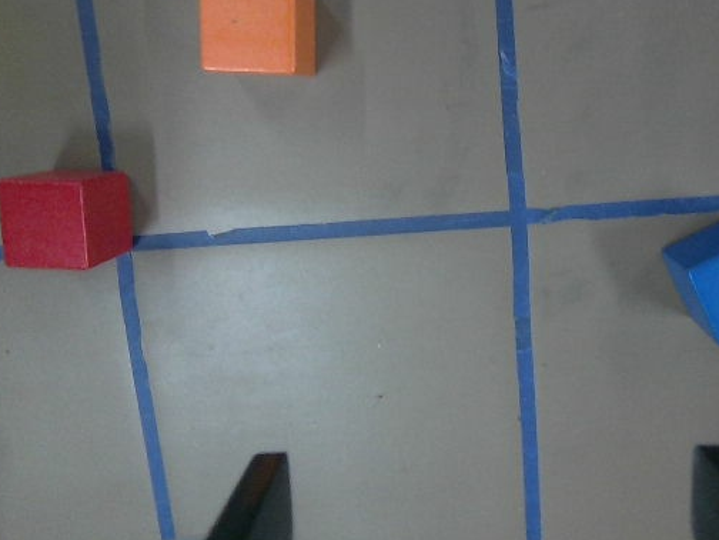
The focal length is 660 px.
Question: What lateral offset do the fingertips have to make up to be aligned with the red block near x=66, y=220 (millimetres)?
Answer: Best guess: 214 mm to the left.

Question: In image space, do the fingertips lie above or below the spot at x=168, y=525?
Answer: In the photo, the fingertips are above the spot at x=168, y=525.

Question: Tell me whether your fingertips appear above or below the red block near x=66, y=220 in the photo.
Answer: The fingertips appear below the red block near x=66, y=220 in the photo.

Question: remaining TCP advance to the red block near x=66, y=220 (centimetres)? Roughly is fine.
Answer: Around 20 cm to go.

